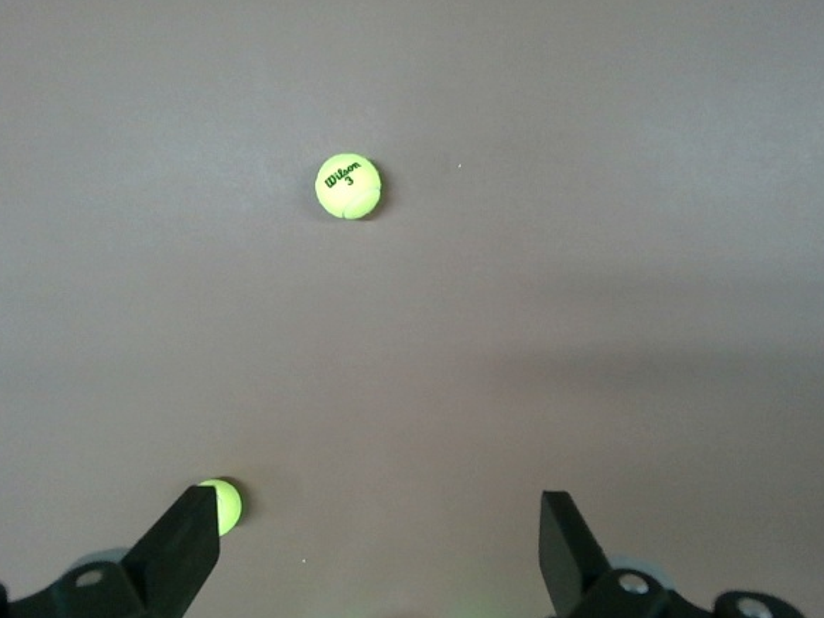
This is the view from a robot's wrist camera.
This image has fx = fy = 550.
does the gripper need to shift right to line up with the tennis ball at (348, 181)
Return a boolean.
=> False
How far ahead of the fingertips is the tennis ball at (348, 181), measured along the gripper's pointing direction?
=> Approx. 16.3 in.
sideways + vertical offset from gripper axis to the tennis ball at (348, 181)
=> Left by 2.3 in / up by 6.4 in.
